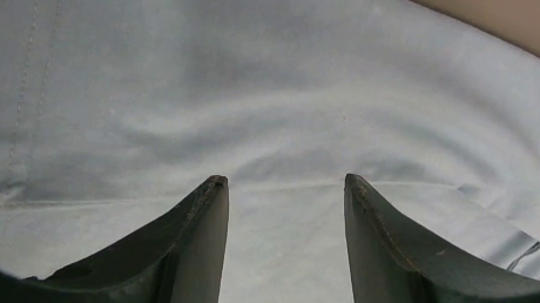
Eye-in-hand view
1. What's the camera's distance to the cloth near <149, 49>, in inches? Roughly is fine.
About 7 inches.
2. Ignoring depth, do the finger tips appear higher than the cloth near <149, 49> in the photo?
No.
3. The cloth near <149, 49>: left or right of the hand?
Left.
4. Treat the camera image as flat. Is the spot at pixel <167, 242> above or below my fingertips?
Below.
